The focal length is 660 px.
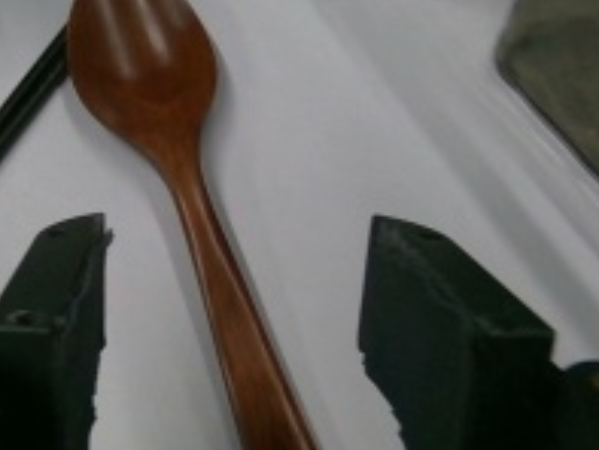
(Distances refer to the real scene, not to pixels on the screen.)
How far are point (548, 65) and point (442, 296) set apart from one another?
0.124 metres

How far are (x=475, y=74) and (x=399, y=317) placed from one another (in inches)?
5.17

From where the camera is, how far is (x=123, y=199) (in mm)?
175

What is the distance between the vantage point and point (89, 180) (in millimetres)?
178

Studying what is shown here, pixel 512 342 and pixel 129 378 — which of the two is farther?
pixel 129 378

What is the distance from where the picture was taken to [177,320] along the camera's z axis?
0.519 feet

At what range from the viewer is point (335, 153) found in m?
0.187

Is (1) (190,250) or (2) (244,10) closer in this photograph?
(1) (190,250)

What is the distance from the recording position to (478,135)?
0.193m

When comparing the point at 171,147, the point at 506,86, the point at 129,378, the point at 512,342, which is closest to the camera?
the point at 512,342

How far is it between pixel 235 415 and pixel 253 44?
116 mm

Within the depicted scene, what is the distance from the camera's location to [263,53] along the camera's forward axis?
0.676 ft

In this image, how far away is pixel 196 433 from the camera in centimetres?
14.5

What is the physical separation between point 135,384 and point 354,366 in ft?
0.165

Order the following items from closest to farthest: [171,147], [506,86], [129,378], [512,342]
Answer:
1. [512,342]
2. [129,378]
3. [171,147]
4. [506,86]

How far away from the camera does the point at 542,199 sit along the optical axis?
183 mm

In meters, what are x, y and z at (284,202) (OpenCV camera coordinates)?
(-0.005, -0.006, 0.178)

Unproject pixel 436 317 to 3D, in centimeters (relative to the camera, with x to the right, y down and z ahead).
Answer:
(1.5, 1.1, 8.2)

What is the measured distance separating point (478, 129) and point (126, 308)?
108 millimetres

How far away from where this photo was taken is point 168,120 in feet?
0.578

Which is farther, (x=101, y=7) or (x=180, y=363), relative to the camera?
(x=101, y=7)

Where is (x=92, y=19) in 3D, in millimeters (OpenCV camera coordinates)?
(-59, -59, 182)

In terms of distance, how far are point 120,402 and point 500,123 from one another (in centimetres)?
12.7
